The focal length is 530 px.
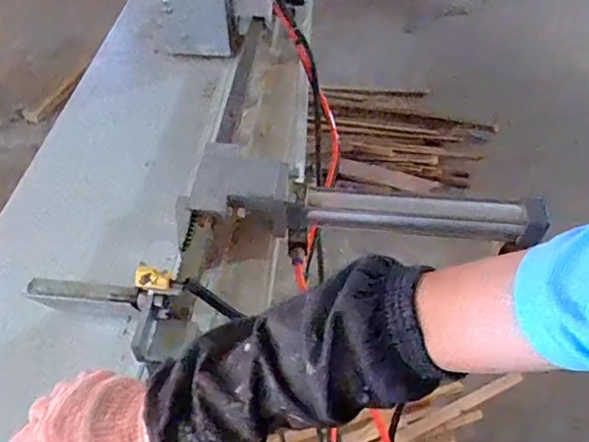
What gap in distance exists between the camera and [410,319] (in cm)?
36.8

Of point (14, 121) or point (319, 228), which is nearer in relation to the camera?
point (319, 228)

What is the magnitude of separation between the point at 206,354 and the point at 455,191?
1.785 m

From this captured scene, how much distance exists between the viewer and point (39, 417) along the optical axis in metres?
0.472

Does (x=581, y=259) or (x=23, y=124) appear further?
(x=23, y=124)

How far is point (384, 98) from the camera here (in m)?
2.191

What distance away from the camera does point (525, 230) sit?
700mm

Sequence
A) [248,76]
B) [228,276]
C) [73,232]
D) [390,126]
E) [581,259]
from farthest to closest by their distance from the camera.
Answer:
[390,126] > [248,76] > [73,232] > [228,276] > [581,259]

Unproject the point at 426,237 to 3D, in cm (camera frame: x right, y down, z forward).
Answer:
(17.9, 2.2, 72.6)

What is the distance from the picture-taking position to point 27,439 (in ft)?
1.525

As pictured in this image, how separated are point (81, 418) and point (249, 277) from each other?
11.73 inches

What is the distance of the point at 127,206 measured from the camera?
796 mm

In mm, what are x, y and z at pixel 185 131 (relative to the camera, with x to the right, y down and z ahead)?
(-176, -144, 852)

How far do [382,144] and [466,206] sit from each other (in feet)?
4.263

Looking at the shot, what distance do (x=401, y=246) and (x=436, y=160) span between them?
4.154ft

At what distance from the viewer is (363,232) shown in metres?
0.731

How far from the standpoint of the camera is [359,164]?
6.268ft

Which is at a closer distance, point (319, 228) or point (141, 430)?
point (141, 430)

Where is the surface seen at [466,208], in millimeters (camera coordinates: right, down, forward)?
(222, -15, 695)

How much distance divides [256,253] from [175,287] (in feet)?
0.544

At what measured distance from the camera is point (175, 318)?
1.865 feet

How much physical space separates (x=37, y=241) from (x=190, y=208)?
24.8 cm

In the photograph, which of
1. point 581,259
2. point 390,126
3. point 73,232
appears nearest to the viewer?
point 581,259
